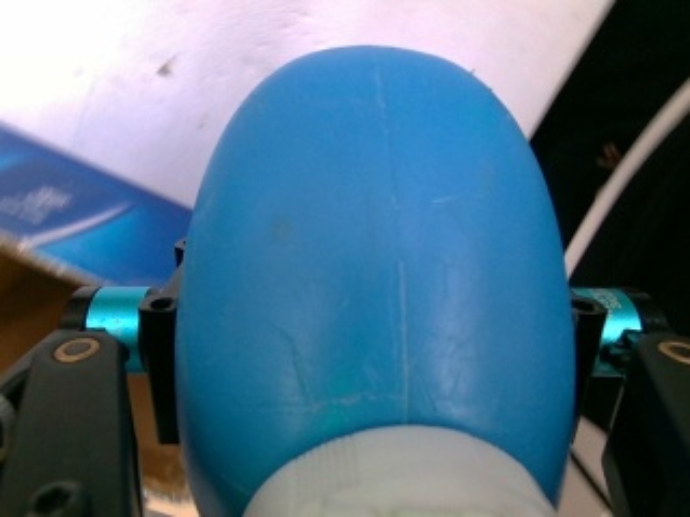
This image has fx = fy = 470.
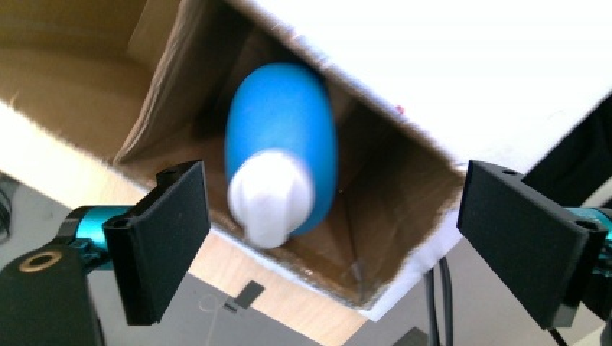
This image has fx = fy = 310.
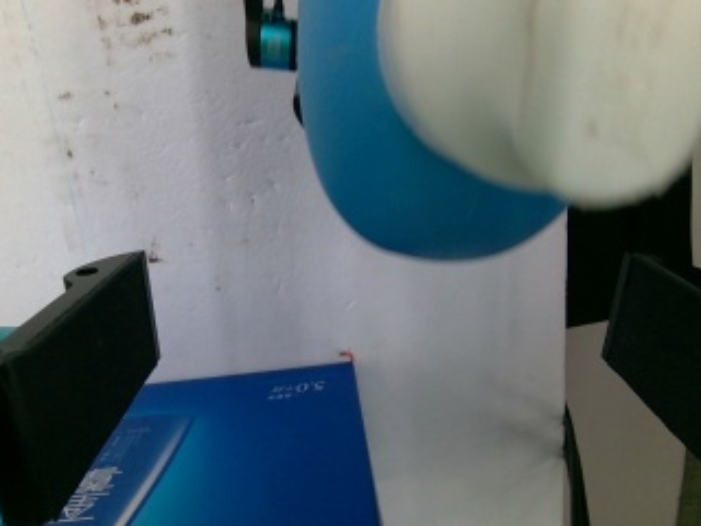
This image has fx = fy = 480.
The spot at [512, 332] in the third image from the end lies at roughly 67 millimeters from the camera.
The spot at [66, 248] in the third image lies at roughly 277 millimeters from the camera.
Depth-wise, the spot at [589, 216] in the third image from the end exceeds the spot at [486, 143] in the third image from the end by 366 millimeters.
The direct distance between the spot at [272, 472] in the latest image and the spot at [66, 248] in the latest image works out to 183 millimeters.
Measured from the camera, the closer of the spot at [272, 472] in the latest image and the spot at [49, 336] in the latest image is the spot at [49, 336] in the latest image.
